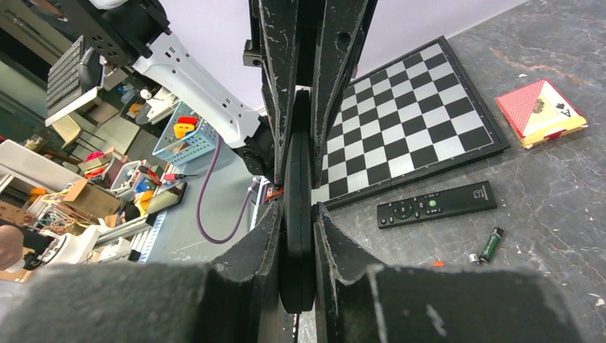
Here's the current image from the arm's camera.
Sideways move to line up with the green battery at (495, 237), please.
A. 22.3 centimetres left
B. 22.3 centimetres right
B

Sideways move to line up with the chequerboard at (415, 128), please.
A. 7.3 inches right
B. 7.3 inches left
A

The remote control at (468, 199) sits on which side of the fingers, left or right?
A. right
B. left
A

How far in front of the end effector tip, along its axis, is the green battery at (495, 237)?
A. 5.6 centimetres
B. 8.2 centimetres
B

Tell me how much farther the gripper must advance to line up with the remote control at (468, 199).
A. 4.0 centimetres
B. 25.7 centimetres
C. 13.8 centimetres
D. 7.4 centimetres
C

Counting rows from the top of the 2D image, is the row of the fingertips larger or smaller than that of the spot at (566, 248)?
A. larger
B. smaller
B

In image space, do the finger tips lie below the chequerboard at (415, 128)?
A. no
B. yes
B

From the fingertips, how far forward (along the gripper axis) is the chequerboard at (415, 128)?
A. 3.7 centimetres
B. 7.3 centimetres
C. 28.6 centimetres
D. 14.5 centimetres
C

